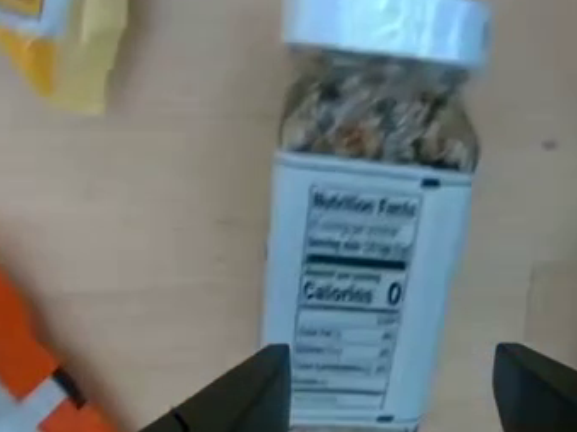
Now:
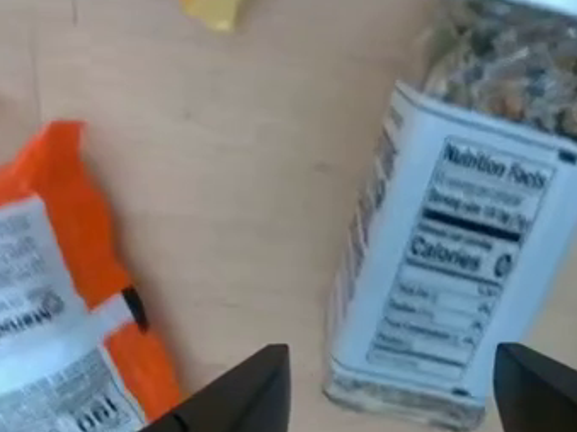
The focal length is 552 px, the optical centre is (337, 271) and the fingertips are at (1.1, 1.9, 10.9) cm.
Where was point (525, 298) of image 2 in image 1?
[425, 319]
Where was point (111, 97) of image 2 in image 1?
[2, 192]
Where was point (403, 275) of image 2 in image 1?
[302, 319]
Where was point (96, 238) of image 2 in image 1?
[13, 328]
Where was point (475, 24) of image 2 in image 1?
[322, 75]
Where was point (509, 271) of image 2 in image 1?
[402, 297]
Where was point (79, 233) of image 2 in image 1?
out of view
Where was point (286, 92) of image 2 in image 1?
[172, 159]
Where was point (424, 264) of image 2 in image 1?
[320, 305]
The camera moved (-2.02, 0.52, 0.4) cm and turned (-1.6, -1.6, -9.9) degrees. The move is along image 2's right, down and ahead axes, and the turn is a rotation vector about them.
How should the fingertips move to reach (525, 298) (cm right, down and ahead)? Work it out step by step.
Match in image 1: (425, 319)
Lens distortion: small
Without the rotation = (425, 319) rotated by (1.6, 1.6, 9.9) degrees = (432, 320)
Disparity in x = 432 - 525 = -93 px
Pixels from centre = 432 - 337 = 95 px
Depth = (focal length · move right - pixels from centre · move ahead) / disparity = (552 · (-2.02) - 95 · 0.4) / (-93) = (-1115.04 - 38) / (-93) = -1153.04 / (-93) = 12.4 cm
Right of the camera = (x - centre x) · depth / focal length = (525 - 337) · 12.4 / 552 = 4.2 cm
Down from the camera = (y - centre y) · depth / focal length = (298 - 271) · 12.4 / 552 = 0.6 cm
Offset = (right, down, depth) - fingertips = (4.2, 0.6, 12.4) - (1.1, 1.9, 10.9) = (3.1, -1.3, 1.5) cm
Between the fingers? no
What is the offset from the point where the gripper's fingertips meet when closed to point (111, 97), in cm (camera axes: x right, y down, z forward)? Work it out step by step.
Match in image 1: (2, 192)
Lens distortion: small
Without the rotation = (2, 192) rotated by (1.6, 1.6, 9.9) degrees = (40, 123)
Disparity in x = 40 - 111 = -71 px
Pixels from centre = 40 - 337 = -297 px
Depth = (focal length · move right - pixels from centre · move ahead) / disparity = (552 · (-2.02) - (-297) · 0.4) / (-71) = (-1115.04 - (-118.8)) / (-71) = -996.24 / (-71) = 14.0 cm
Right of the camera = (x - centre x) · depth / focal length = (111 - 337) · 14.0 / 552 = -5.7 cm
Down from the camera = (y - centre y) · depth / focal length = (97 - 271) · 14.0 / 552 = -4.4 cm
Offset = (right, down, depth) - fingertips = (-5.7, -4.4, 14.0) - (1.1, 1.9, 10.9) = (-6.8, -6.3, 3.1) cm
Between the fingers? no
